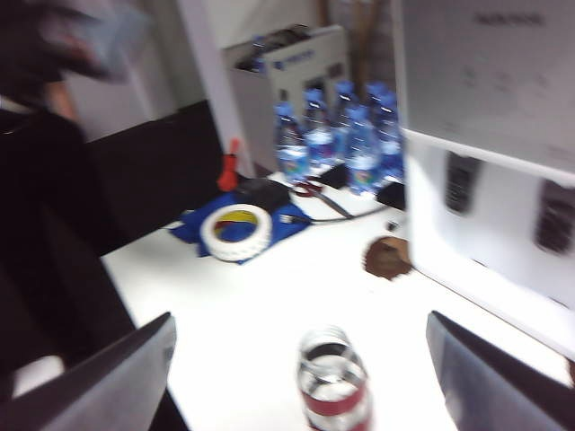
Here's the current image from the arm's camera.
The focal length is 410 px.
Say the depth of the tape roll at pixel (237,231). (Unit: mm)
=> approx. 720mm
